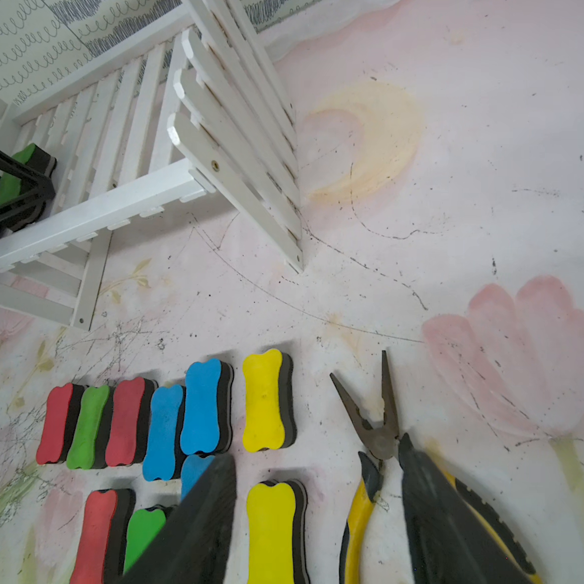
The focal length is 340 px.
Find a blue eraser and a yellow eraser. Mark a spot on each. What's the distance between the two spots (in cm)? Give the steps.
Blue eraser: pixel (164, 456), depth ≈ 28.5 cm
Yellow eraser: pixel (268, 370), depth ≈ 27.4 cm
Gap in the image plane ≈ 11.3 cm
Depth gap = 28.5 - 27.4 = 1.1 cm
Straight-line distance = √(gap in the image plane² + depth gap²) = √(11.3² + 1.1²) = 11.4 cm
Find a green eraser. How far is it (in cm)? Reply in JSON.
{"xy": [87, 452], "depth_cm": 31.8}
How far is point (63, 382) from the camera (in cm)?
39.6
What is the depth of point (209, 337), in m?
0.337
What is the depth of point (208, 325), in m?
0.343
